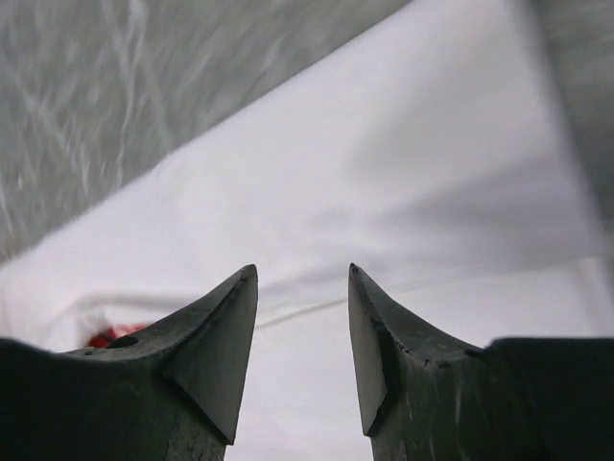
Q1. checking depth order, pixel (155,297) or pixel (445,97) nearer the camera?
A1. Pixel (445,97).

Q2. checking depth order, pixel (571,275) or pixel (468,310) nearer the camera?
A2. Pixel (571,275).

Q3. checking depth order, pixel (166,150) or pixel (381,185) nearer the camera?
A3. Pixel (381,185).

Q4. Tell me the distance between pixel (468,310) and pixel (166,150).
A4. About 21.2 cm.

